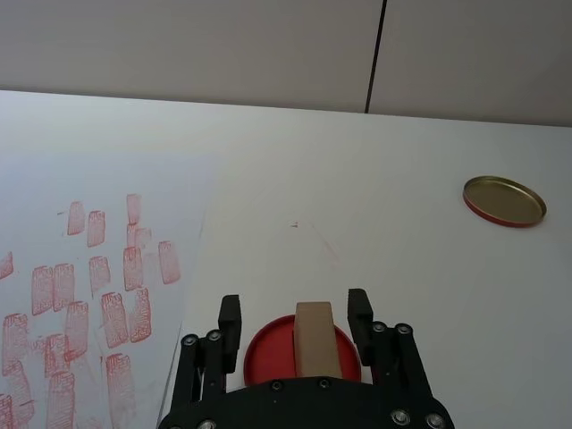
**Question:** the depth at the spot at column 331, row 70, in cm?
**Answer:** 44.4 cm

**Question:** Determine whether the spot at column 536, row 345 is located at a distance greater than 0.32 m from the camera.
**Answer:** no

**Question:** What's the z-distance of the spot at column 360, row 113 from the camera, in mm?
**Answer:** 471 mm

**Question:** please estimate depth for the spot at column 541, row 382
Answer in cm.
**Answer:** 21.8 cm

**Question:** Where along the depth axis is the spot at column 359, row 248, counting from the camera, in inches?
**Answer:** 11.5 in

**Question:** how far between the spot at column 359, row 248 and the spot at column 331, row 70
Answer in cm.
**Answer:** 26.0 cm

